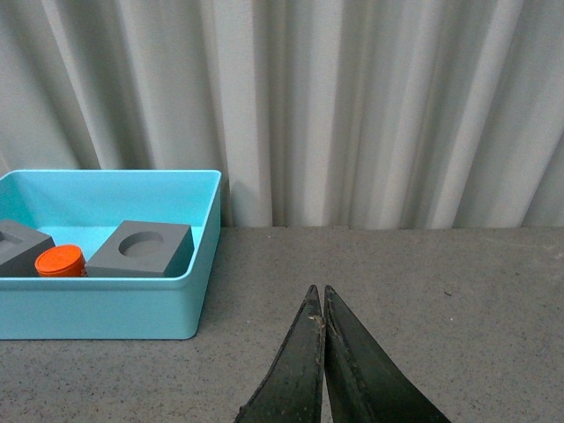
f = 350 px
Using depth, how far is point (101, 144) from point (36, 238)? 165 mm
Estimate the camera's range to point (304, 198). 592 mm
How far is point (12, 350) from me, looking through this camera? 380 mm
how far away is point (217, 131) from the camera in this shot 547 mm
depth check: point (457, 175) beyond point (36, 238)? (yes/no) yes
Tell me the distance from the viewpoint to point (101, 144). 511 mm
